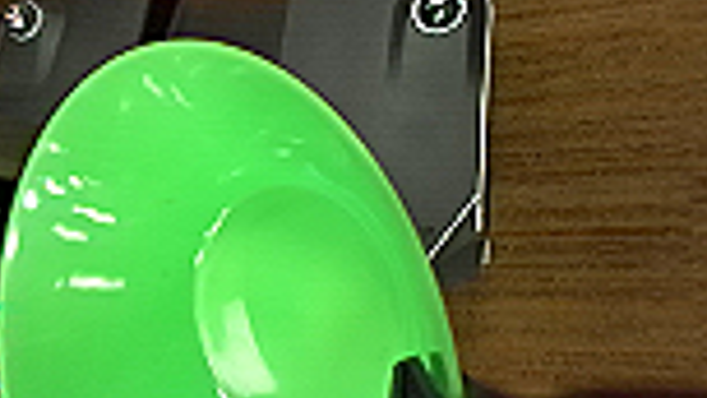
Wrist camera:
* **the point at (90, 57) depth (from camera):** 52.7 centimeters
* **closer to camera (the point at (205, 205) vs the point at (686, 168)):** The point at (205, 205)
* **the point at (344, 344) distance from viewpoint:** 16.1 centimeters
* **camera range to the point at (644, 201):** 61.5 centimeters
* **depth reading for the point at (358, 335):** 15.8 centimeters
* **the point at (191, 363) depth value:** 18.3 centimeters
